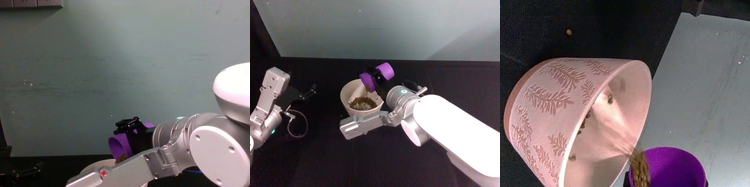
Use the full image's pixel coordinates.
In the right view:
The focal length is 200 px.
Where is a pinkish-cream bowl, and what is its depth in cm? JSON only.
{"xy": [549, 110], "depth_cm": 12.8}
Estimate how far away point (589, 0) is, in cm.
19.4
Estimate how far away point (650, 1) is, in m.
0.315
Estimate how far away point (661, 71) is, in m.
0.771
